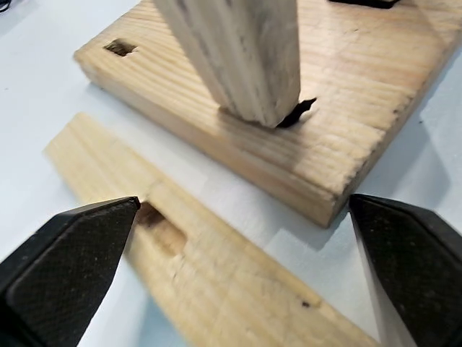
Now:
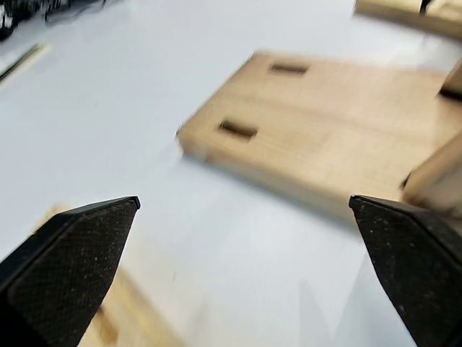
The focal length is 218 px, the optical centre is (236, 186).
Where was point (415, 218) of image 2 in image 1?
on the gripper
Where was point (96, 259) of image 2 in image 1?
on the gripper
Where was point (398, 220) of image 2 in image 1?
on the gripper
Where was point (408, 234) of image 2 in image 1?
on the gripper
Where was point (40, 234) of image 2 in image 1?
on the gripper
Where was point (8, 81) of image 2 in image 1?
out of view
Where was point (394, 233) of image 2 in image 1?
on the gripper
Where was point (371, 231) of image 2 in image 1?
on the gripper
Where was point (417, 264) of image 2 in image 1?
on the gripper
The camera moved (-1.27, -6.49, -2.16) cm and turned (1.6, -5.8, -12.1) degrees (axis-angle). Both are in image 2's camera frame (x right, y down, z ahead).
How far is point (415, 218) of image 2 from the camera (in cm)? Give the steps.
Same point in image 1: it moves with the camera, so can't triangulate
Estimated depth ≈ 6.3 cm
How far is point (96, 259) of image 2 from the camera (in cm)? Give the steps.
Same point in image 1: it moves with the camera, so can't triangulate
Estimated depth ≈ 7.0 cm
